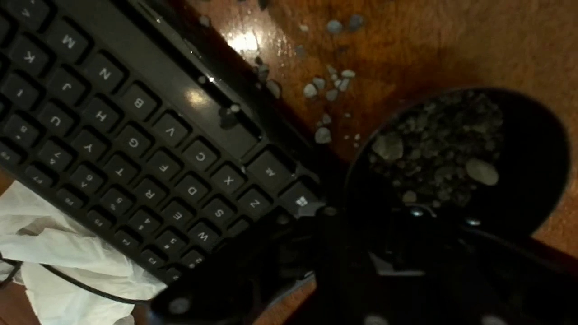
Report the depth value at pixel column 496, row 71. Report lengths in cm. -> about 15.2 centimeters
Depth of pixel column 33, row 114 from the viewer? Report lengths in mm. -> about 165 millimeters
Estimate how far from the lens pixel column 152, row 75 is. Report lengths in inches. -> about 6.0 inches
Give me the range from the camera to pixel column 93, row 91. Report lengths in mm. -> about 159 millimeters
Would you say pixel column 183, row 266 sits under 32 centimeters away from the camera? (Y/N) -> Y
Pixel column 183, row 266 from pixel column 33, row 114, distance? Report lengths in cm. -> about 11.5 centimeters
